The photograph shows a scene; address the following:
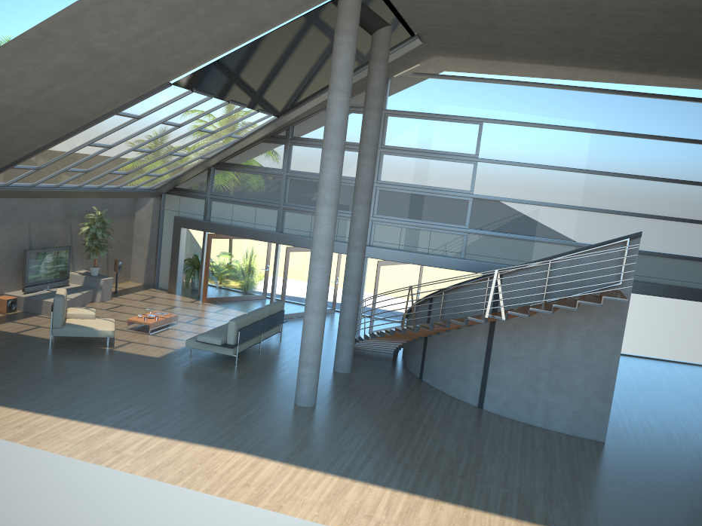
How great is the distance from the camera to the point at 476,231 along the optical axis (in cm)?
1675

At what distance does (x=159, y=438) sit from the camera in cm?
950

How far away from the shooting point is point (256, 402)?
1143 cm

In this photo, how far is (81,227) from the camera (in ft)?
56.8

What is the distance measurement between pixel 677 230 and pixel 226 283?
11.9 metres

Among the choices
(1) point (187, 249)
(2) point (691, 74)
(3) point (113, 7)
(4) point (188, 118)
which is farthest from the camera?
(1) point (187, 249)

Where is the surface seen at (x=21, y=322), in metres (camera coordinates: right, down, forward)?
(-7.28, 1.31, 14.63)

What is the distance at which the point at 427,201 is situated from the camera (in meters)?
17.0

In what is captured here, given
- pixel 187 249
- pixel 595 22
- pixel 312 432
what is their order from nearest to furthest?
pixel 312 432 → pixel 595 22 → pixel 187 249

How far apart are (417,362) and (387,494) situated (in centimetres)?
563

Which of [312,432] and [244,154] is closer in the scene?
[312,432]

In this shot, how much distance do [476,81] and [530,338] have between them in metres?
7.37

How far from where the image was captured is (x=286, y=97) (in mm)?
15018

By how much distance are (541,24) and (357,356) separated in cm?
780

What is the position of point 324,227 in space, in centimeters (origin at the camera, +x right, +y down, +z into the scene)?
(-44, -59, 1109)

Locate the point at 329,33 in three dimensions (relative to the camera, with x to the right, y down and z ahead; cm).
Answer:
(-39, -414, 1205)

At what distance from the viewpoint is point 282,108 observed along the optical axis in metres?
15.8

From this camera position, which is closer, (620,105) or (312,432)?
(312,432)

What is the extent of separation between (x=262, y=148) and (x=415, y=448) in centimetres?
1053

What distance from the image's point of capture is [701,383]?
1636 cm

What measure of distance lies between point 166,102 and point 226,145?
4.73m

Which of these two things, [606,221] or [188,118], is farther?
[606,221]

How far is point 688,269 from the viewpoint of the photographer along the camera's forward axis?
16.3m
